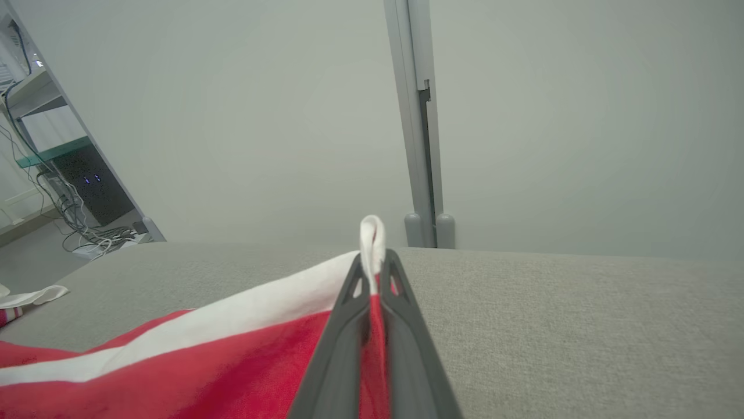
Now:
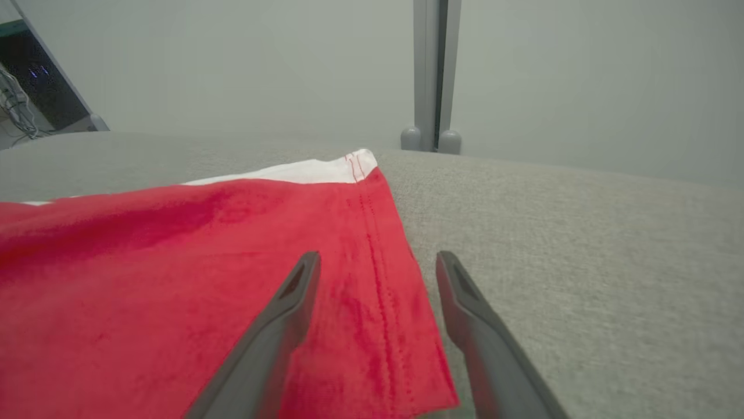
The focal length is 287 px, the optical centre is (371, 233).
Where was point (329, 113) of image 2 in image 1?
[344, 207]
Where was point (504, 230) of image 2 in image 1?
[467, 315]
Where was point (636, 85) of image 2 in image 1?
[586, 171]
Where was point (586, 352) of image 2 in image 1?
[508, 392]
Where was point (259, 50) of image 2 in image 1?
[287, 166]
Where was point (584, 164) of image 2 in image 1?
[561, 232]
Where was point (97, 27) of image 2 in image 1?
[157, 153]
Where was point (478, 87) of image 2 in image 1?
[461, 181]
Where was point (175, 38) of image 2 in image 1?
[221, 160]
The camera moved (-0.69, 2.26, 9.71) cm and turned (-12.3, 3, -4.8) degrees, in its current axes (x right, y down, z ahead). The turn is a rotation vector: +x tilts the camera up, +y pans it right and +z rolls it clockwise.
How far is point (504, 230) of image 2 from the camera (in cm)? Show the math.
Same point in image 1: (467, 315)
Lens distortion: small
Corrected for the turn = (467, 315) rotated by (12.3, -3, 4.8) degrees = (443, 257)
Shift in x = 443 - 504 = -61 px
Pixels from centre = 443 - 371 = 72 px
Depth = (focal length * move right - pixels from centre * move ahead) / shift = (287 * (-0.69) - 72 * 9.71) / (-61) = (-198.03 - 699.12) / (-61) = -897.15 / (-61) = 14.7 cm
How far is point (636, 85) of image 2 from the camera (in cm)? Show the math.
Same point in image 1: (586, 171)
Lens distortion: too large to triangulate
Depth ≈ 37.0 cm
